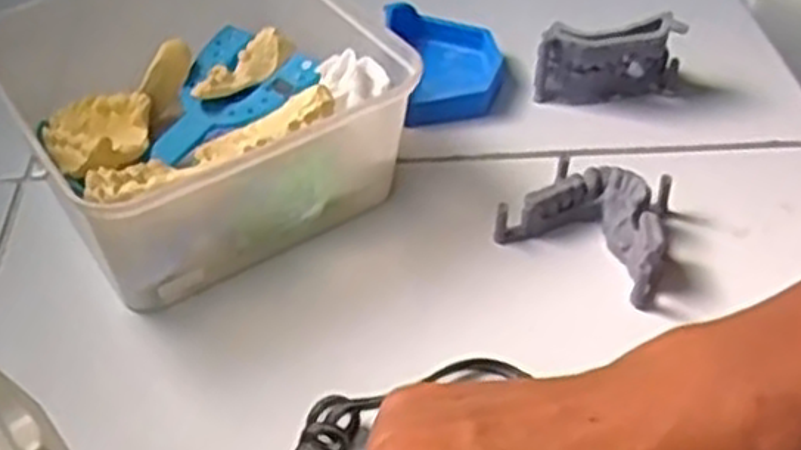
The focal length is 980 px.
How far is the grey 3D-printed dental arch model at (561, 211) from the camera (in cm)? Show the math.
Endpoints: (499, 205), (661, 280)
Physical size ≈ 7.9 cm
Size in pixels = √((661 − 499)² + (280 − 205)²) = 179 px
Distance = focal length × physical size / size in pixels = 980 × 7.9 / 179 = 43.3 cm
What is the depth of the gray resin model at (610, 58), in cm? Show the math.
Endpoints: (533, 76), (679, 63)
Physical size ≈ 7.5 cm
Size in pixels = √((679 − 533)² + (76 − 63)²) = 147 px
Distance = focal length × physical size / size in pixels = 980 × 7.5 / 147 = 50.0 cm
